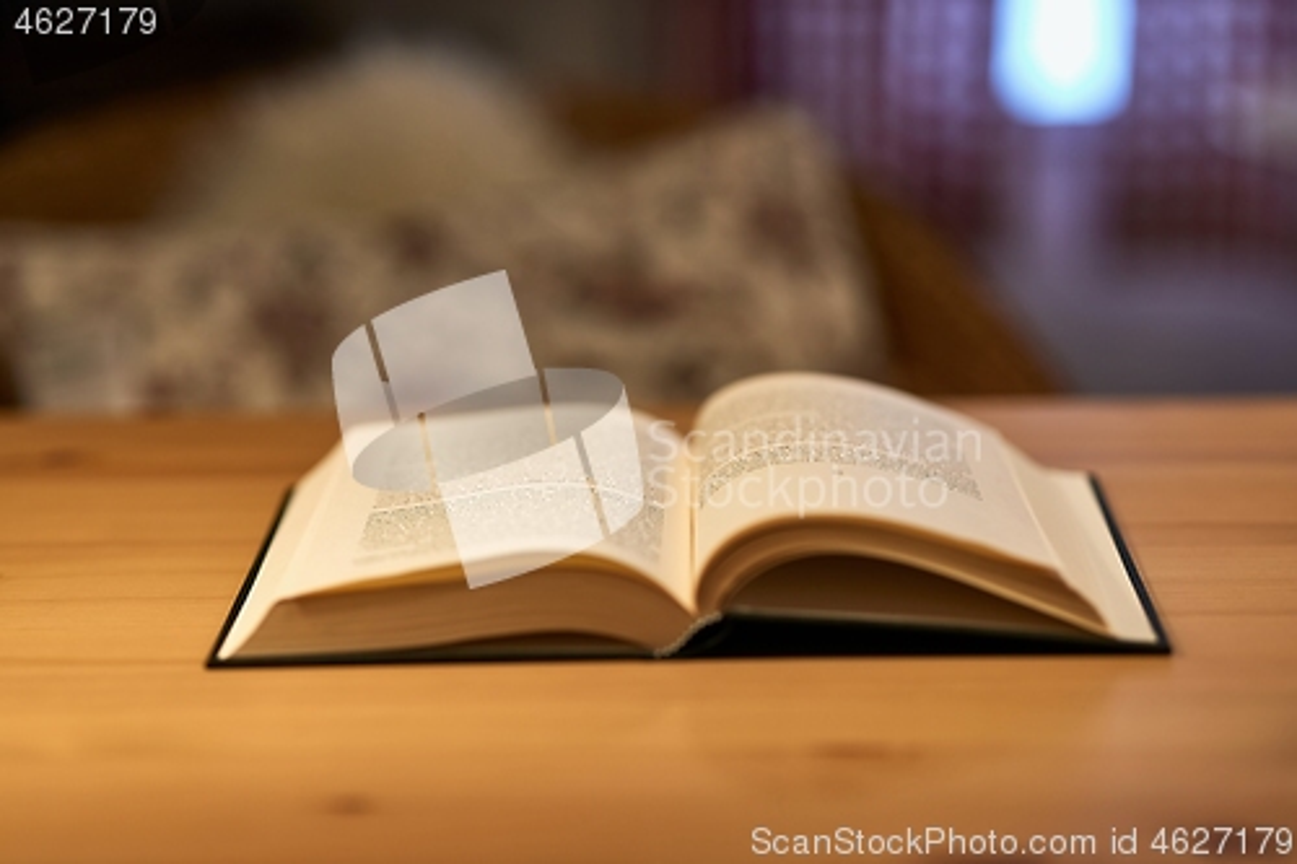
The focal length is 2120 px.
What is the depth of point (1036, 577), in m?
0.65
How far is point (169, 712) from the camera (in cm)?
61.9
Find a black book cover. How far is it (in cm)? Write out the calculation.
Position in the image: (753, 631)
Edges: (208, 655), (1166, 631)
Apparent size = sqrt((1166 - 208)^2 + (655 - 631)^2) = 958 px
Actual size: about 29.5 cm
Distance from the camera = focal length * actual size / apparent size = 2120 * 29.5 / 958 = 65.3 cm
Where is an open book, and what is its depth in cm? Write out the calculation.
Position in the image: (717, 546)
Edges: (250, 577), (1114, 522)
Apparent size = sqrt((1114 - 250)^2 + (577 - 522)^2) = 866 px
Actual size: about 26.6 cm
Distance from the camera = focal length * actual size / apparent size = 2120 * 26.6 / 866 = 65.1 cm
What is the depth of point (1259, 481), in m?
0.79
